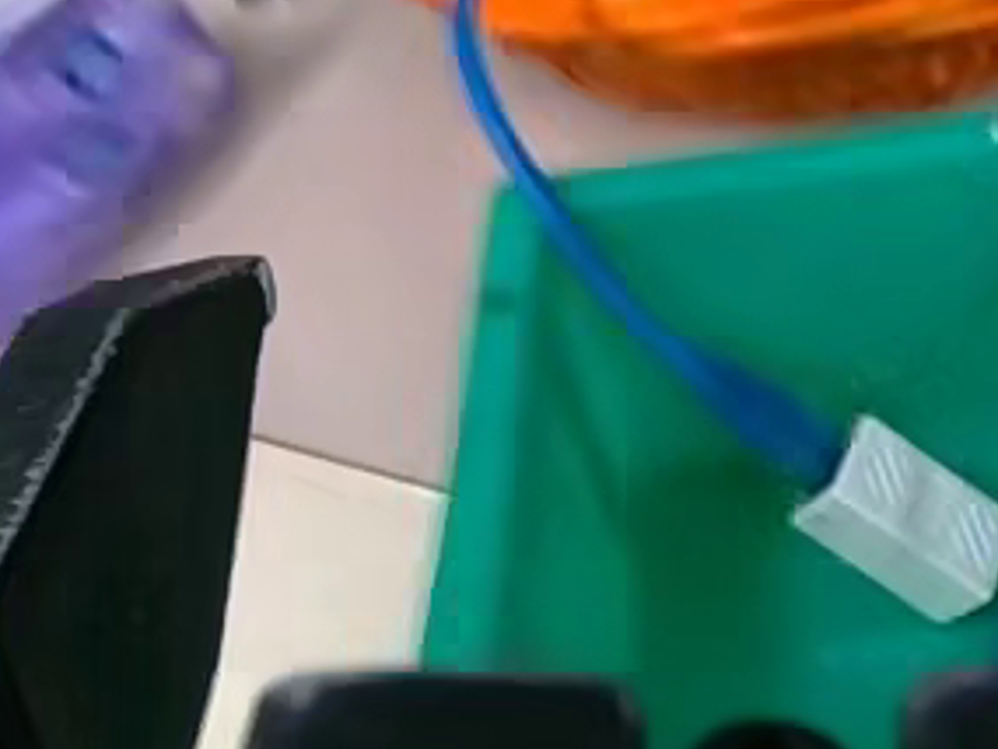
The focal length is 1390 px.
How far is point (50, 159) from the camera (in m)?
0.383
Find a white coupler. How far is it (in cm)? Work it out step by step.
Position in the image: (905, 516)
Edges: (836, 473), (997, 585)
Apparent size = sqrt((997 - 836)**2 + (585 - 473)**2) = 196 px
Real size ~ 3.3 cm
Depth = focal length * real size / apparent size = 1390 * 3.3 / 196 = 23.4 cm
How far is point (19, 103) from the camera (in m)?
0.386
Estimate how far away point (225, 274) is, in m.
0.096
